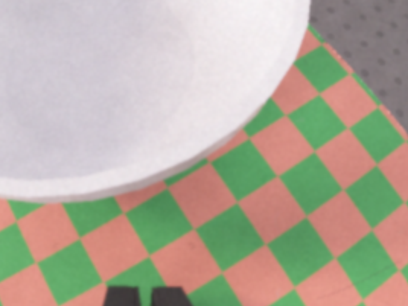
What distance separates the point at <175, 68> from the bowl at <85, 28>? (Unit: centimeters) 3.3 cm
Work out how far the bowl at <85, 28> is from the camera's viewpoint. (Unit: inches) 5.4 in
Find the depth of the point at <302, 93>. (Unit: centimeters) 13.3 cm
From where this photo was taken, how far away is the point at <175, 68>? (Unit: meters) 0.131 m
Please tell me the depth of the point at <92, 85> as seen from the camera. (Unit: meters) 0.128 m
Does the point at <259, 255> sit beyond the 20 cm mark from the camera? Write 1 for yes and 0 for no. 0
